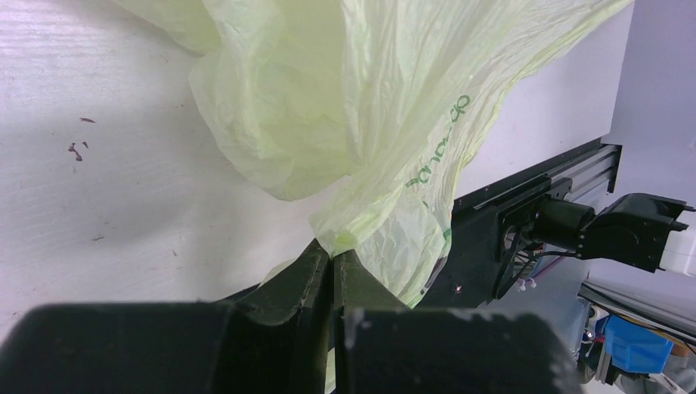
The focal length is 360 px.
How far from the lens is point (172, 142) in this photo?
0.192 metres

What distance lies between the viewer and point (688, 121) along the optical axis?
56.8 centimetres

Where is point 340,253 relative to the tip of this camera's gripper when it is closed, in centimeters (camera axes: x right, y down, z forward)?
(0.3, 0.0, -3.0)

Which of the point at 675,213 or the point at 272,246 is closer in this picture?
the point at 272,246

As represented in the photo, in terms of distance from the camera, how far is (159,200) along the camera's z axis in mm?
194

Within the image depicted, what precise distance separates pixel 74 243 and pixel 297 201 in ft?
0.421

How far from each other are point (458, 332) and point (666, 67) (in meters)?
0.772

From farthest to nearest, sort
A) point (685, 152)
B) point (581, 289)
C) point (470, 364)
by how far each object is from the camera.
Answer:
1. point (581, 289)
2. point (685, 152)
3. point (470, 364)

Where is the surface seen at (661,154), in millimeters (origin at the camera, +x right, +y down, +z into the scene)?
(545, -81, 605)

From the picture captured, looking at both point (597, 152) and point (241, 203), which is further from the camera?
point (597, 152)

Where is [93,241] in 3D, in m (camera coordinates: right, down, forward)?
(-0.129, 0.021, 0.180)

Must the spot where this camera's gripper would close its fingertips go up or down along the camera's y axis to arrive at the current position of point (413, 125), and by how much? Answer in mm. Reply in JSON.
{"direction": "up", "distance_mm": 45}

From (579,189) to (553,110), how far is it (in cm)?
20.1

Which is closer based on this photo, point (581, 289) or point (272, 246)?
point (272, 246)

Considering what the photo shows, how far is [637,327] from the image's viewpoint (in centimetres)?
83.6

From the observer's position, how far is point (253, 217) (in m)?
0.233

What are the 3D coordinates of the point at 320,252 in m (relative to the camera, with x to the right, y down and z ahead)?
(-0.008, 0.017, 0.117)

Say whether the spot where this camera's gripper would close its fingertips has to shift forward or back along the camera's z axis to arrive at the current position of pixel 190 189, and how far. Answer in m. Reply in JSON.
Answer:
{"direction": "forward", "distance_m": 0.054}

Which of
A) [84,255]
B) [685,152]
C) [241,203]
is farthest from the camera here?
[685,152]

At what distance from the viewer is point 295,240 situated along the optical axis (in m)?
0.258

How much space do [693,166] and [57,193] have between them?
0.823 meters

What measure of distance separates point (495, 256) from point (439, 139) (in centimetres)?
31.4

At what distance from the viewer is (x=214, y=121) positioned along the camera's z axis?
19.1cm

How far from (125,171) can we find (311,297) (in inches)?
5.88

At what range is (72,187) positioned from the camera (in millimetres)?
169

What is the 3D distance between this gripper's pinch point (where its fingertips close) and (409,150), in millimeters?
49

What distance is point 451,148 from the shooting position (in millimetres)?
194
